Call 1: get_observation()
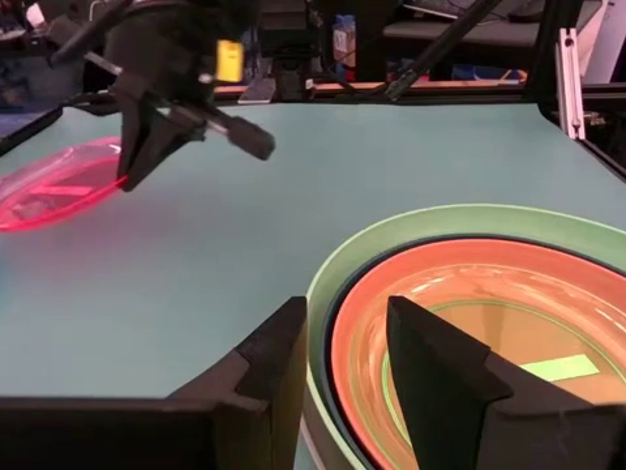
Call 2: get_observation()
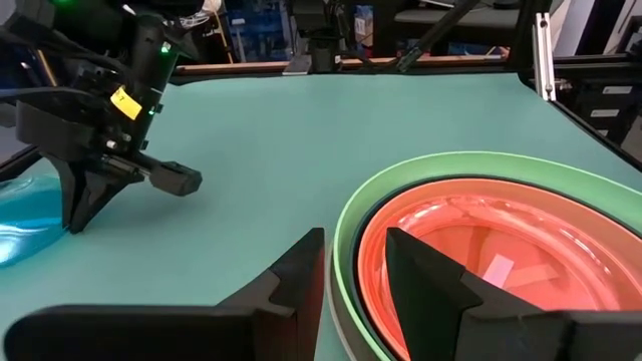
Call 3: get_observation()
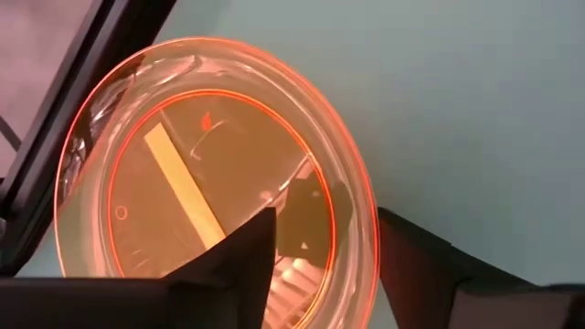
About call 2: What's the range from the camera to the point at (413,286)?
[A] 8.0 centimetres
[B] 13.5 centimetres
[A]

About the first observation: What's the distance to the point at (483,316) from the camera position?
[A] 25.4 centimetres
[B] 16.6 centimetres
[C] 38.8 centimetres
[A]

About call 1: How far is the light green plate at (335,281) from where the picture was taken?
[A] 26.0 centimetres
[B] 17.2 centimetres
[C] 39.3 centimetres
[A]

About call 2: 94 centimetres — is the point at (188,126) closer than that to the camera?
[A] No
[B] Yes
[B]

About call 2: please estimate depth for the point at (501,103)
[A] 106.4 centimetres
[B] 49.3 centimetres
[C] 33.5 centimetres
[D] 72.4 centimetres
[B]

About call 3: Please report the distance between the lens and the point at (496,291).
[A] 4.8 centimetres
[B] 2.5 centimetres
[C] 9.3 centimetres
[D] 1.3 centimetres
[A]

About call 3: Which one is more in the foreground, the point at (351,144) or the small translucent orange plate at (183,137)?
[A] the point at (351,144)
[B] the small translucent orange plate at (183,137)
[A]

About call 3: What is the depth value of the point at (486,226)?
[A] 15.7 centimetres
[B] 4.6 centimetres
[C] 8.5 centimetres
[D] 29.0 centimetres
[C]

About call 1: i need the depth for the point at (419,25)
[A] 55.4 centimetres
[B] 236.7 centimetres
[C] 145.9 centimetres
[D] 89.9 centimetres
[D]

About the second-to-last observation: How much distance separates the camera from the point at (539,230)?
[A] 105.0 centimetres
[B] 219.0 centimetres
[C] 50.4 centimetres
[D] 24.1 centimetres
[D]

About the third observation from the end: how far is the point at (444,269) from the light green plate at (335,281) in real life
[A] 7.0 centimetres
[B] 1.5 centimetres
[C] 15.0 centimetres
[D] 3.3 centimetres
[A]

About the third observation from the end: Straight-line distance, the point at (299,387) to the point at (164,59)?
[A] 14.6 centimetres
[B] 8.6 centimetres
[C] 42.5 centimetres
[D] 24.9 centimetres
[D]

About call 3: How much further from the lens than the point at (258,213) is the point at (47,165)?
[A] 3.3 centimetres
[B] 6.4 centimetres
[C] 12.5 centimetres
[A]

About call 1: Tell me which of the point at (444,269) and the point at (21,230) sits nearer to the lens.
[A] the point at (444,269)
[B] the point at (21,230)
[A]

